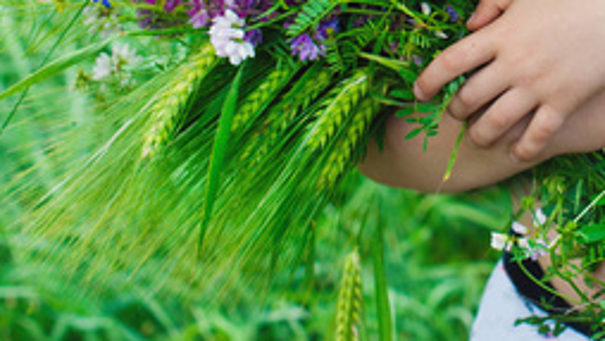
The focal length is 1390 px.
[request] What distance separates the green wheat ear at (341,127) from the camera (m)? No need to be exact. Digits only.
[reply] 0.77
